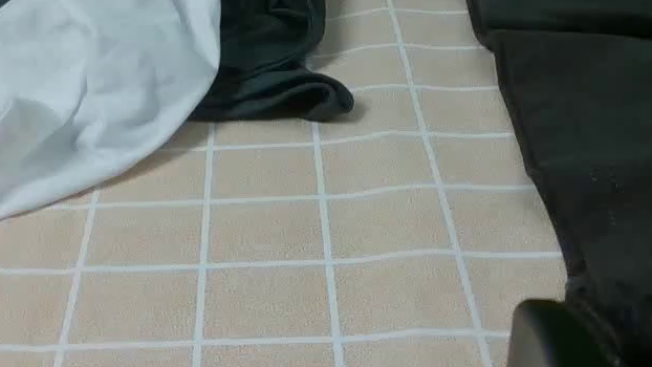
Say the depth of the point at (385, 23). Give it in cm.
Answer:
50.3
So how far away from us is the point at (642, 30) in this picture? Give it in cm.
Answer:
49.2
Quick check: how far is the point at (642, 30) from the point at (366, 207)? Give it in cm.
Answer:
19.7
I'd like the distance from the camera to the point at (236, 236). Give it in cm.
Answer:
37.2
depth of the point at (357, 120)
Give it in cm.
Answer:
43.3
